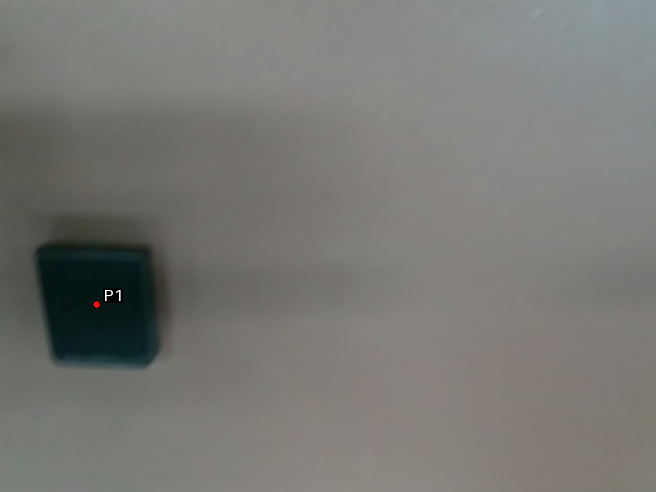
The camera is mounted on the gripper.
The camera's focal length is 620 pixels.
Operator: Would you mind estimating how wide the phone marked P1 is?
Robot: 7.3 cm
